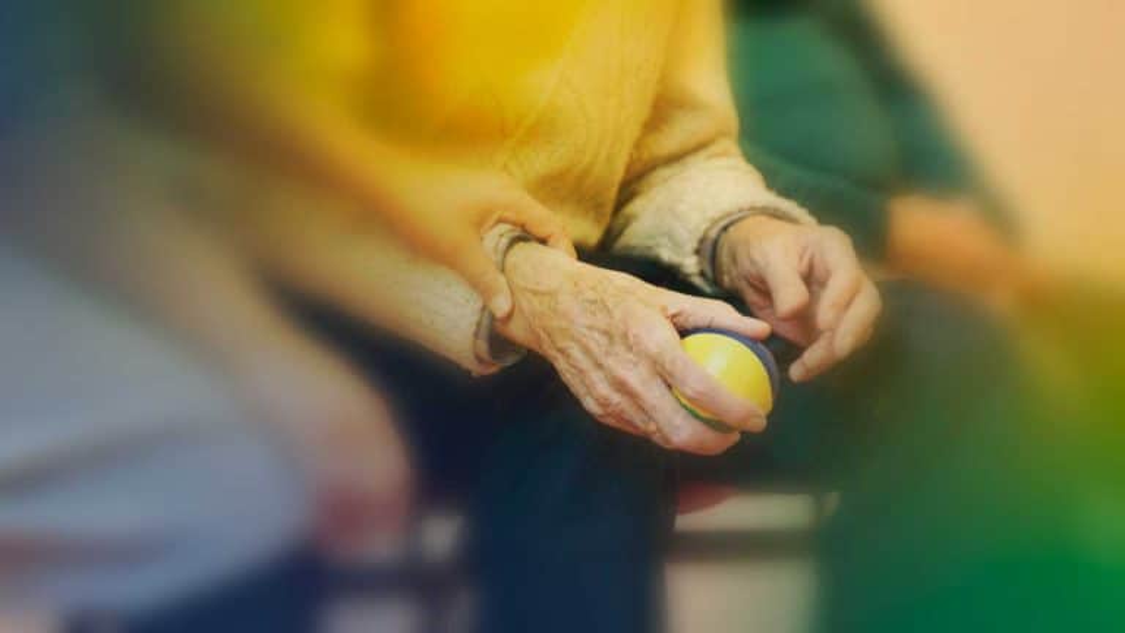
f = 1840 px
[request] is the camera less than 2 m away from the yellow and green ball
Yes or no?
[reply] yes
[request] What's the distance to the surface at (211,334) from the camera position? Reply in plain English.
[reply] The surface at (211,334) has a depth from the camera of 1.062 m.
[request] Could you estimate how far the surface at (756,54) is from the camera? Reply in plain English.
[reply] In camera coordinates, the surface at (756,54) has a depth of 1.101 m.
